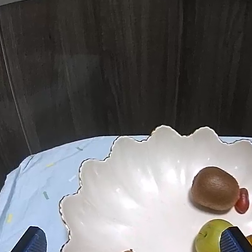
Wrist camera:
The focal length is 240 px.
1. i need the depth for the small red fruit at pixel x=243, y=200
Give it in cm.
27.6
2. What's the distance to the spot at pixel x=80, y=130 from the camera position? Give it in cm.
53.9
3. Tell me how far into the scene the green fruit at pixel x=209, y=240 sits, measured from the camera. Give it in cm.
21.0
4. Next: the spot at pixel x=140, y=10 or the spot at pixel x=165, y=120, which is closer to the camera?
spot at pixel x=140, y=10
5. The scalloped white bowl at pixel x=96, y=179 from the spot at pixel x=0, y=236, distance? Give it in cm.
14.9
